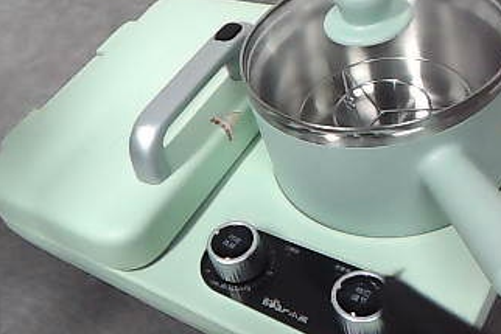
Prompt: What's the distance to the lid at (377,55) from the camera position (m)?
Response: roughly 0.406 m

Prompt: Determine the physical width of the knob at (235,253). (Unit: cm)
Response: roughly 3.1 cm

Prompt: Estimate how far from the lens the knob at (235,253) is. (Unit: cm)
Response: roughly 41.5 cm

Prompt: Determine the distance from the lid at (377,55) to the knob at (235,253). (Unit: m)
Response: roughly 0.143 m

